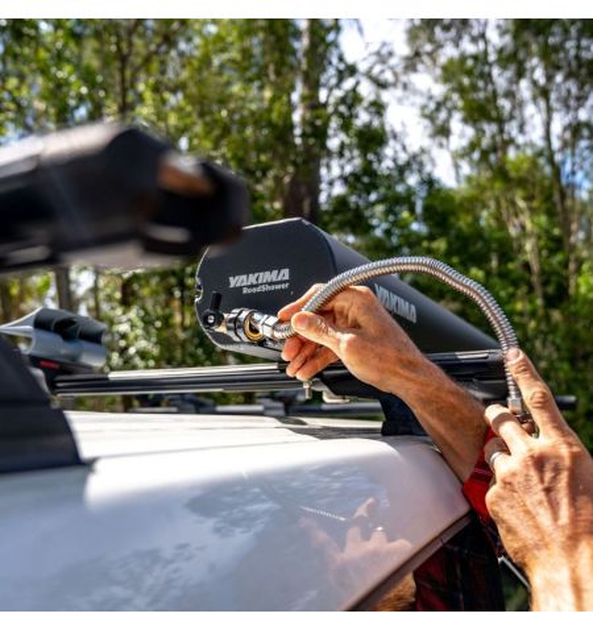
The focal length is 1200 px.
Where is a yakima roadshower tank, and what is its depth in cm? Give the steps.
Location: (294, 272)
Opposite edges: (199, 269), (497, 343)
Span in the image = sqrt((497 - 199)**2 + (343 - 269)**2) = 307 px
Actual span ~ 46.6 cm
Distance from the camera = focal length * actual span / span in the image = 1200 * 46.6 / 307 = 182.1 cm
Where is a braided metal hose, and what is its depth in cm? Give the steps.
Location: (428, 269)
Opposite edges: (331, 280), (513, 330)
Span in the image = sqrt((513 - 331)**2 + (330 - 280)**2) = 189 px
Actual span ~ 23.3 cm
Distance from the camera = focal length * actual span / span in the image = 1200 * 23.3 / 189 = 147.9 cm
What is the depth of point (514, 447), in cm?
139.8
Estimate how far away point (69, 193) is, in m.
0.798
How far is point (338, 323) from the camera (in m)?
1.573
